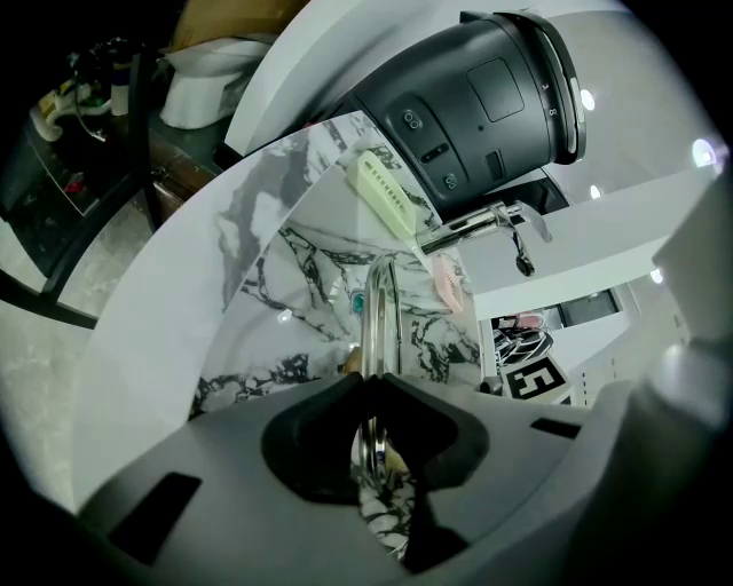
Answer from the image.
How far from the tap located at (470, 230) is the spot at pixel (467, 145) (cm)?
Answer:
37.9 cm
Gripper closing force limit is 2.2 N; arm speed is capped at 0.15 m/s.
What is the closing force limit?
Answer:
2.2 N
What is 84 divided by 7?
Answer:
12
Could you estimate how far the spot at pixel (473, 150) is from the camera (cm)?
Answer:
37.8 cm
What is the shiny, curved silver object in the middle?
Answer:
A chrome tap
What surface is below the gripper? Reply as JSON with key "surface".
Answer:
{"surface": "white marble-patterned counter with dark veins"}
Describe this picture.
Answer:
A fisheye view from a gripper shows its dark-tipped jaws at a marble-patterned counter with chrome taps, a pale green slotted item, a pink item and a large dark grey appliance.
